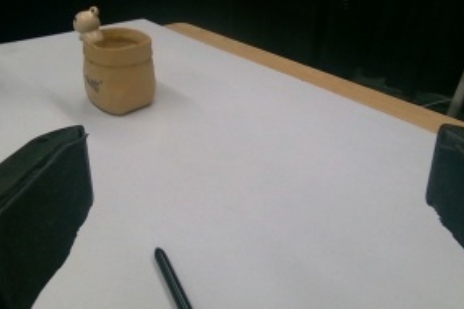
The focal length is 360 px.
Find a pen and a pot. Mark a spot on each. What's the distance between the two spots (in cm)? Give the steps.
Pen: pixel (171, 282), depth ≈ 21.2 cm
Pot: pixel (119, 70), depth ≈ 36.8 cm
Difference across the image ≈ 16.6 cm
Depth difference = 36.8 − 21.2 = 15.6 cm
Distance = √(difference across the image² + depth difference²) = √(16.6² + 15.6²) = 22.8 cm
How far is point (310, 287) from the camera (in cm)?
22.0
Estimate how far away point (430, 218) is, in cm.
27.7
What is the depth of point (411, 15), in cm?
183.7
